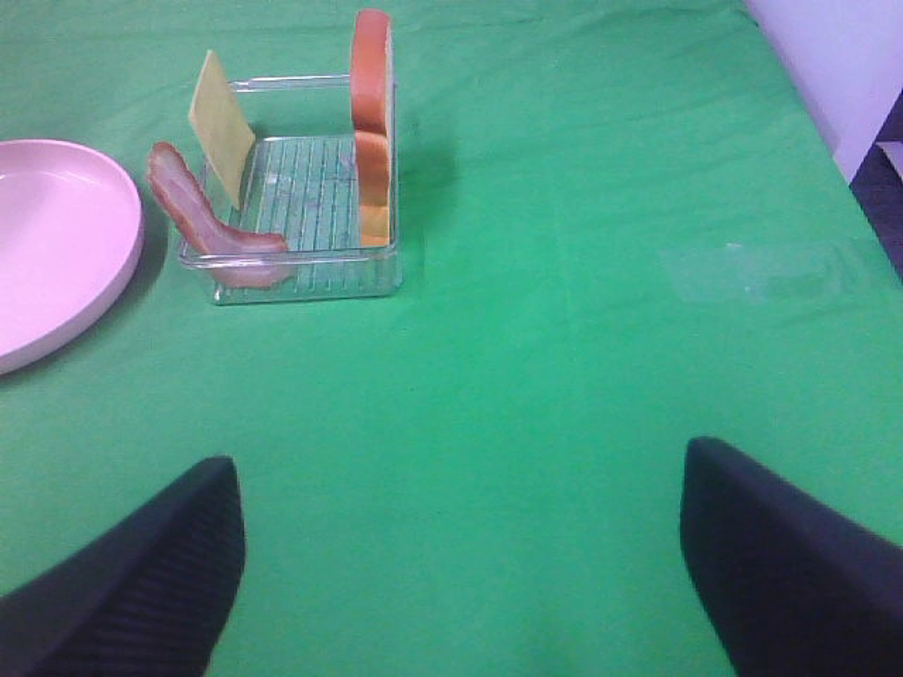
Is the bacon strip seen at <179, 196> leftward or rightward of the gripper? Left for the bacon strip seen at <179, 196>.
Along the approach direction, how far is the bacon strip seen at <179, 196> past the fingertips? Close to 12.8 inches.
